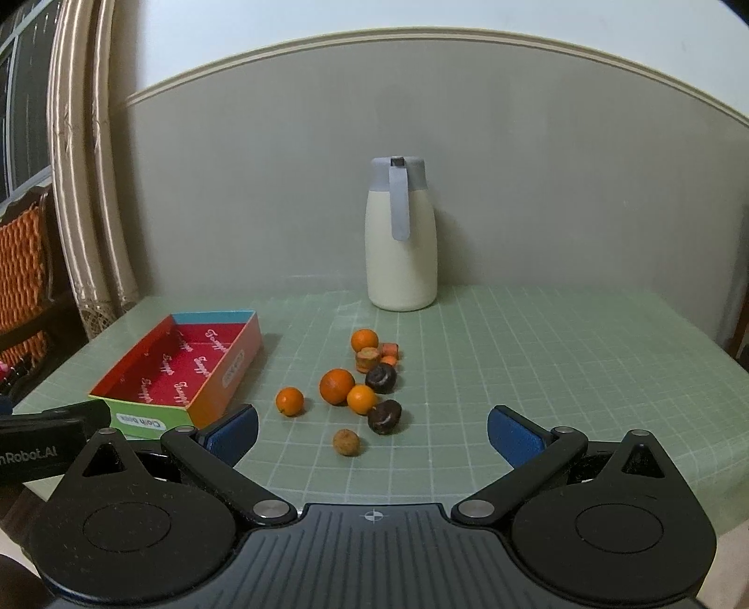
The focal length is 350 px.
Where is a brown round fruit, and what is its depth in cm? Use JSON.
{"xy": [347, 441], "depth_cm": 32.6}
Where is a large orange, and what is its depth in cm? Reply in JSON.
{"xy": [336, 385], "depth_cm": 39.1}
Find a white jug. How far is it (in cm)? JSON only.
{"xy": [401, 244], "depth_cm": 56.5}
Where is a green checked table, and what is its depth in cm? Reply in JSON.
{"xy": [539, 356], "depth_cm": 46.8}
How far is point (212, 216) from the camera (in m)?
0.73
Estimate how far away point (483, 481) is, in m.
0.29
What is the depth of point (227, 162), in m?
0.68
